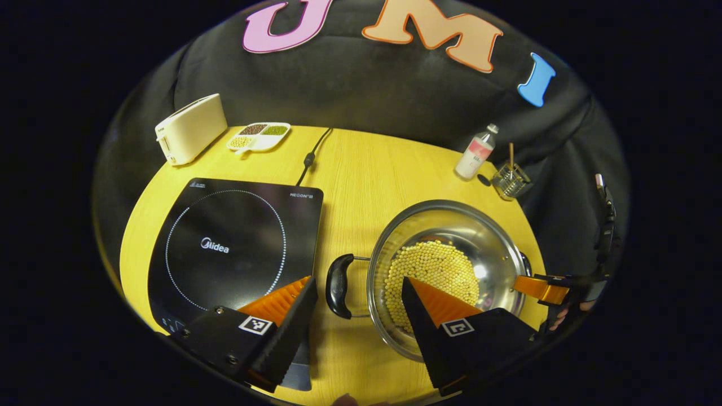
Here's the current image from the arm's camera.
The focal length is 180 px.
Pixel [506, 165] has a depth from the camera of 15.4in.
Looking at pixel [221, 221] and pixel [424, 266], the camera sits closer to pixel [221, 221].
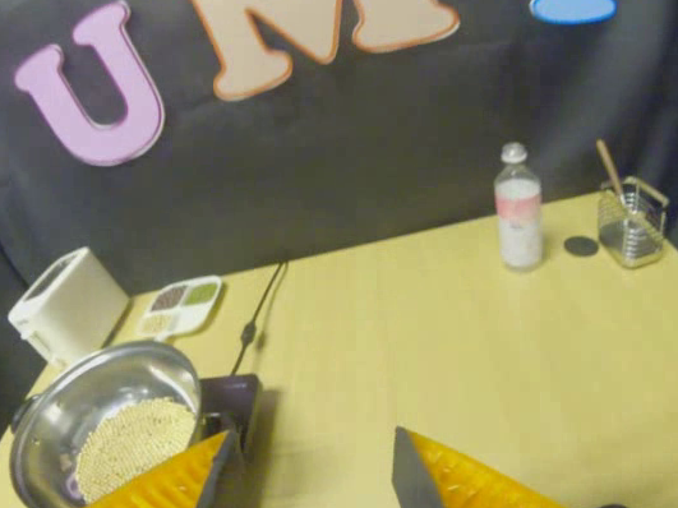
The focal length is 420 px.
Pixel [170, 250] has a depth from the camera of 27.8in.
Looking at pixel [599, 258] and pixel [26, 474], the camera sits closer to pixel [26, 474].
